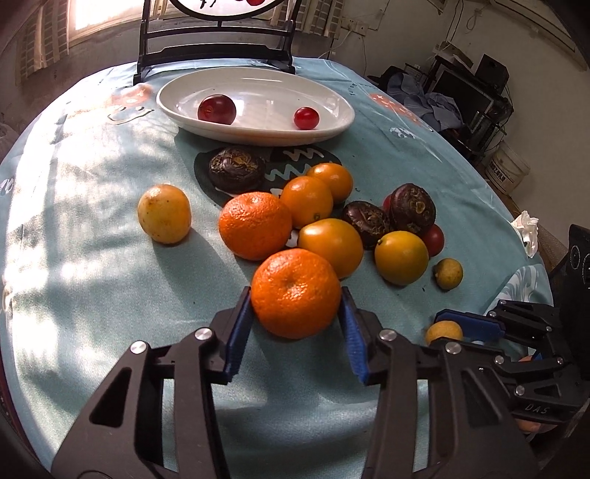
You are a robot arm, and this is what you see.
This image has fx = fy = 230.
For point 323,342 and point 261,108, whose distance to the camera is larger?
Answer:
point 261,108
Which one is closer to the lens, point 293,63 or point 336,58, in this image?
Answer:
point 293,63
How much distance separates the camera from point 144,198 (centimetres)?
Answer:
around 11.4 centimetres
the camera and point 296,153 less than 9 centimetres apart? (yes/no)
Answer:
no
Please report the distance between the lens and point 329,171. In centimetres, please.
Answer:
around 17.4 centimetres
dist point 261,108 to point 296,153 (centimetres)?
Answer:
around 10.6 centimetres
